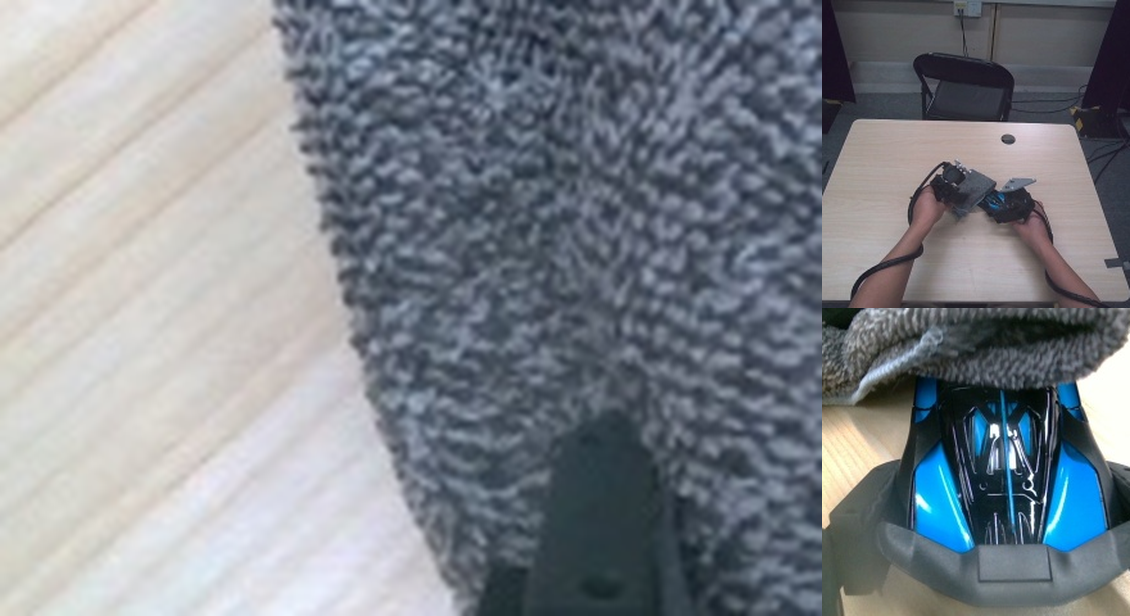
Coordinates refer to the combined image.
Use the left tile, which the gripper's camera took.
Question: In this picture, how far from the camera is the surface at 655,384? Round it. Reply in plain English.
Answer: About 4 inches from the camera.

Question: Which of the surface at 742,29 and the surface at 182,106 is the camera farther from? Reply in plain English.
Answer: Farther: the surface at 182,106

Question: the depth at the surface at 519,461? Round it. Reply in plain English.
Answer: Its depth is about 4 inches.

Question: What's nearer the camera in this picture, the surface at 57,188 or the surface at 606,237? Reply in plain English.
Answer: The closer one is the surface at 606,237.

